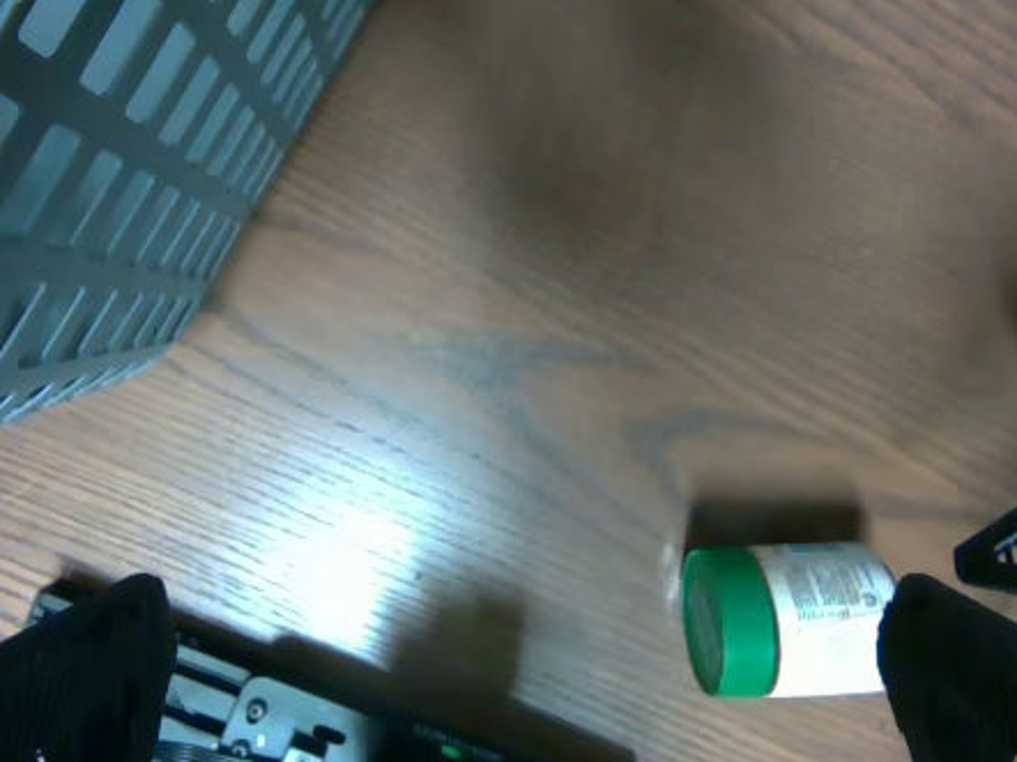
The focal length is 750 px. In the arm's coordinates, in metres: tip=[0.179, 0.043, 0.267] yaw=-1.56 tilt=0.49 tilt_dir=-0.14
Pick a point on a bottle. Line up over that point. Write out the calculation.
Bottle: at (783, 602)
Going straight down, the gripper lands at: (472, 435)
Offset right in the picture: about 0.131 m
Offset up in the picture: about -0.064 m
Picture right, in the arm's axes = (cos(yaw), sin(yaw)) = (cos(-1.56), sin(-1.56)) = (0.011, -1.000)
Picture up, in the arm's axes = (-sin(yaw), cos(yaw)) = (1.000, 0.011)
Move = offset right * picture right + offset up * picture up = 0.131 * (0.011, -1.000) + (-0.064) * (1.000, 0.011) = (-0.063, -0.132) m
Target = tip + move = (0.179, 0.043) + (-0.063, -0.132) = (0.116, -0.089) m
Distance to move = sqrt((-0.063)^2 + (-0.132)^2) = 0.146 m
Lined up already (within 0.02 m)? 0.146 >= 0.02, so no
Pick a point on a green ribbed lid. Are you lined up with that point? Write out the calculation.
Green ribbed lid: at (728, 592)
Going straight down, the gripper lands at: (472, 435)
Offset right in the picture: about 0.110 m
Offset up in the picture: about -0.063 m
Picture right, in the arm's axes = (cos(yaw), sin(yaw)) = (cos(-1.56), sin(-1.56)) = (0.011, -1.000)
Picture up, in the arm's axes = (-sin(yaw), cos(yaw)) = (1.000, 0.011)
Move = offset right * picture right + offset up * picture up = 0.110 * (0.011, -1.000) + (-0.063) * (1.000, 0.011) = (-0.062, -0.111) m
Target = tip + move = (0.179, 0.043) + (-0.062, -0.111) = (0.117, -0.068) m
Distance to move = sqrt((-0.062)^2 + (-0.111)^2) = 0.127 m
Lined up (within 0.02 m)? 0.127 >= 0.02, so no
